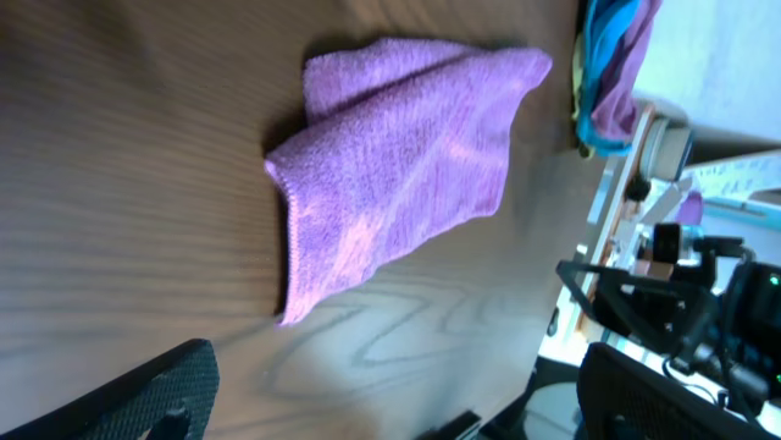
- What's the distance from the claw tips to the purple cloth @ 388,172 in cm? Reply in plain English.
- Straight-line range from the fingertips to the purple cloth @ 388,172: 15.9 centimeters.
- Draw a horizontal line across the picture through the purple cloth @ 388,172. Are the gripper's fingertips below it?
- Yes.
